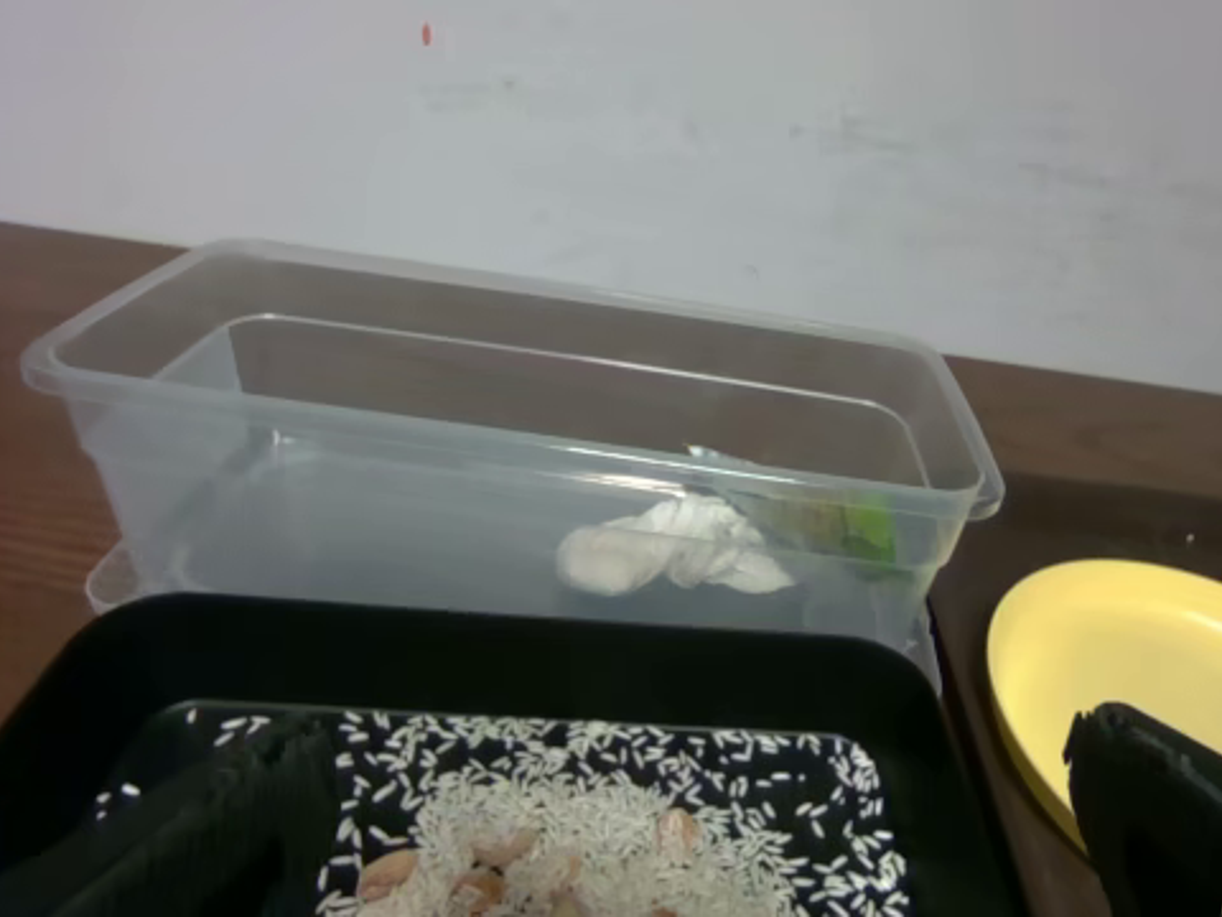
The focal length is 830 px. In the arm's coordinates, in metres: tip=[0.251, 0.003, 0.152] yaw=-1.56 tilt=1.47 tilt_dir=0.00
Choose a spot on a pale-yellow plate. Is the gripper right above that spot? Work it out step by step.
Pale-yellow plate: at (1141, 635)
Spot straight below the gripper: below the picture
Gap right in the picture ≈ 0.220 m
Gap up in the picture ≈ 0.204 m
Picture right, in the arm's axes = (cos(yaw), sin(yaw)) = (cos(-1.56), sin(-1.56)) = (0.011, -1.000)
Picture up, in the arm's axes = (-sin(yaw), cos(yaw)) = (1.000, 0.011)
Move = gap right × picture right + gap up × picture up = 0.220 × (0.011, -1.000) + 0.204 × (1.000, 0.011) = (0.206, -0.218) m
Target = tip + move = (0.251, 0.003) + (0.206, -0.218) = (0.457, -0.215) m
Length of the move = √(0.206² + (-0.218)²) = 0.300 m
Lined up (within 0.02 m)? 0.300 ≥ 0.02, so no
